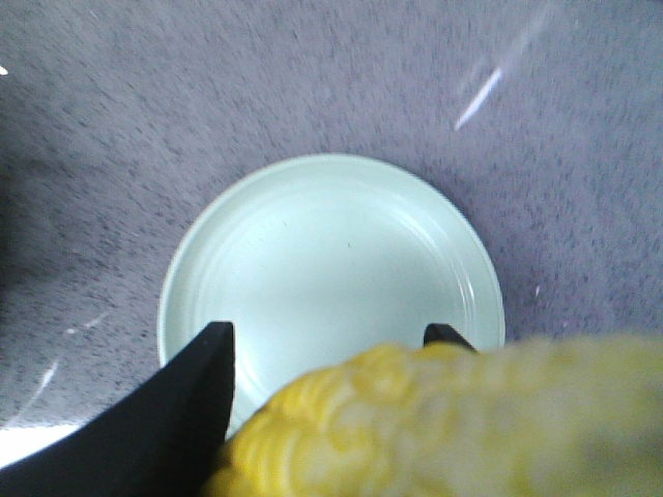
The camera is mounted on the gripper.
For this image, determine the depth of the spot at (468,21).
38.1 centimetres.
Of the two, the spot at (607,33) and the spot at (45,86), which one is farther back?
The spot at (607,33).
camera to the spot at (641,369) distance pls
6.3 centimetres.
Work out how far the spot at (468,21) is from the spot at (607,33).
11.0 centimetres.
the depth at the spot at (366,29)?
36.7 centimetres.
